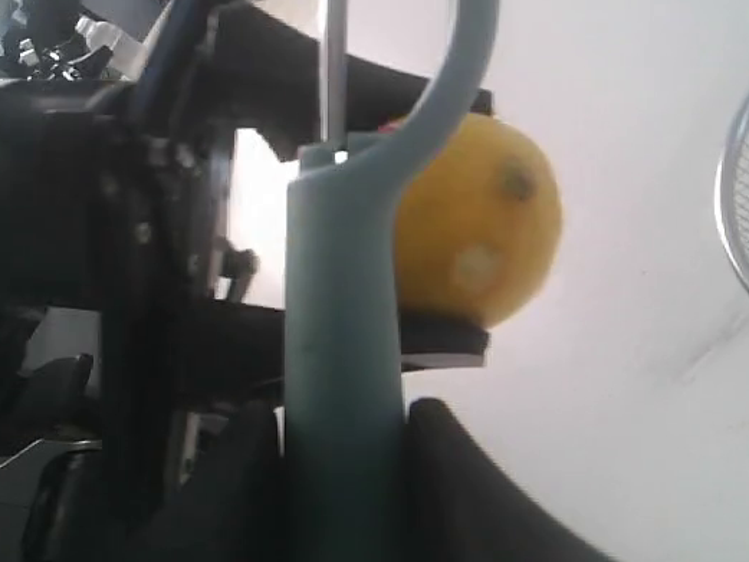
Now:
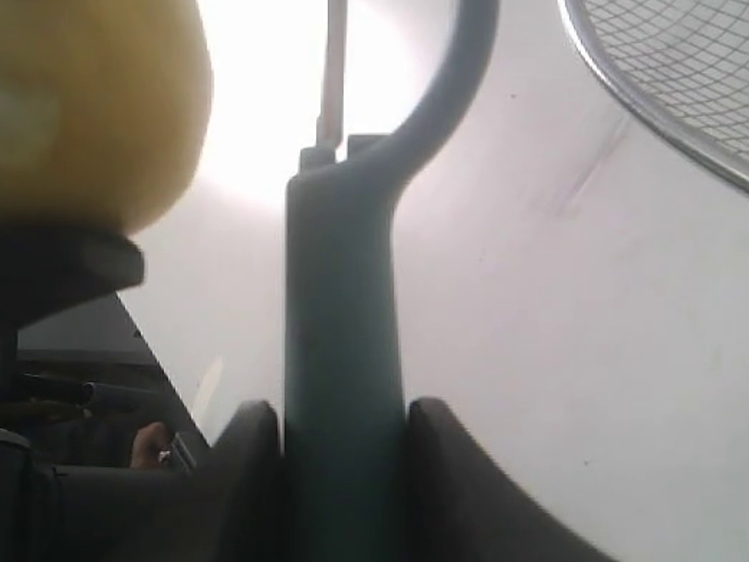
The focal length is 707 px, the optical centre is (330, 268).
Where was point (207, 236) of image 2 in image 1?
hidden
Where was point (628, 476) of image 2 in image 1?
out of view
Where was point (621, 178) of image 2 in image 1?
[736, 362]
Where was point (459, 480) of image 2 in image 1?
on the gripper
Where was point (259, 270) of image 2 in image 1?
hidden
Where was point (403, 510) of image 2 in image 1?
on the gripper
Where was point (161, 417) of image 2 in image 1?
hidden
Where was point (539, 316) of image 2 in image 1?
[645, 460]
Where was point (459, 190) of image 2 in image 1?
[581, 337]
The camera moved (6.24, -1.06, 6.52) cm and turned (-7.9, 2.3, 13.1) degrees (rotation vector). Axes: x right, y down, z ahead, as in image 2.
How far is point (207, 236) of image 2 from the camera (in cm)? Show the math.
In image 1: hidden, so can't triangulate
Depth ≈ 55.7 cm
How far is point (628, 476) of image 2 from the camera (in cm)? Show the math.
In image 1: out of view, so can't triangulate
Depth ≈ 24.1 cm
